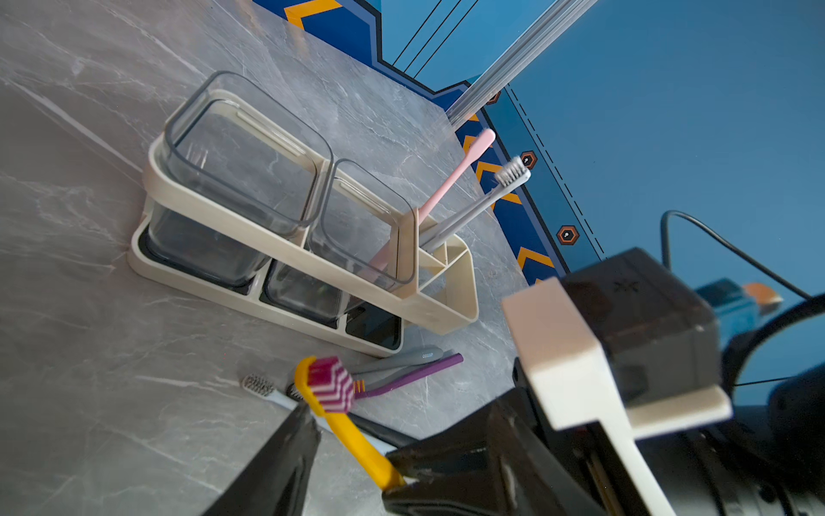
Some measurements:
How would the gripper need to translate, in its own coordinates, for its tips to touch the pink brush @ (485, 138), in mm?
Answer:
The fingertips need to go 59 mm right, 63 mm up and 156 mm forward.
